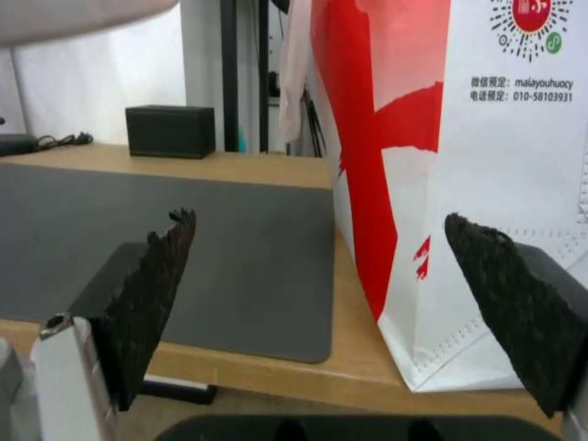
What depth would a depth sensor at the camera report for point (370, 59)? Answer in millimetres.
Answer:
Roughly 206 mm.
Camera distance of point (500, 19)? Answer in millimetres.
Answer:
176 mm or so.
How far off is point (68, 373) from whoever took this picture? Answer in millimetres.
Answer:
65 mm, roughly.
How far apart, point to point, are point (407, 101) and point (459, 59)? Answer in millimetres.
Answer:
Roughly 34 mm.
i need the depth for point (498, 204)
Answer in millimetres.
Answer:
200 mm, roughly.
Which is closer: point (407, 101), point (233, 53)?
Answer:
Point (407, 101) is closer.
